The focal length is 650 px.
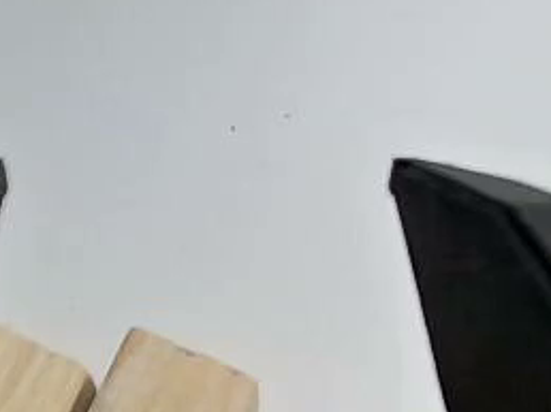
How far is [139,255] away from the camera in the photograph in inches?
8.48

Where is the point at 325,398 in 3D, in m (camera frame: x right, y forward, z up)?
(0.012, 0.178, -0.050)

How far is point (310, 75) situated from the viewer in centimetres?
30.2

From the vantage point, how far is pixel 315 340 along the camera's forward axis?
0.192 meters

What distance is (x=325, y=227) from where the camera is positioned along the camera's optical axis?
0.228 m

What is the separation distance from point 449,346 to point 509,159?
0.602 feet

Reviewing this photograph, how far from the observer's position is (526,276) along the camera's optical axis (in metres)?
0.069

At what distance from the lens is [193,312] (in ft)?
0.650

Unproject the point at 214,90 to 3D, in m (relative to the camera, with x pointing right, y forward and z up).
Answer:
(-0.028, 0.293, 0.053)

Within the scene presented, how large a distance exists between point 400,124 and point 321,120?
3.1cm

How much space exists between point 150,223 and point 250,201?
0.037m

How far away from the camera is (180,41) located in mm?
330

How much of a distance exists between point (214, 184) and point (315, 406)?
96mm

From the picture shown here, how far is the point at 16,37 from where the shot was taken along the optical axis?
0.336 metres

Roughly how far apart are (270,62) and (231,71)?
2.0cm

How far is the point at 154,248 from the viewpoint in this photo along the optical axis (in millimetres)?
218

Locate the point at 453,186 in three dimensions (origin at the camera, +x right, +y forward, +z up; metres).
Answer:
(0.022, 0.085, 0.003)
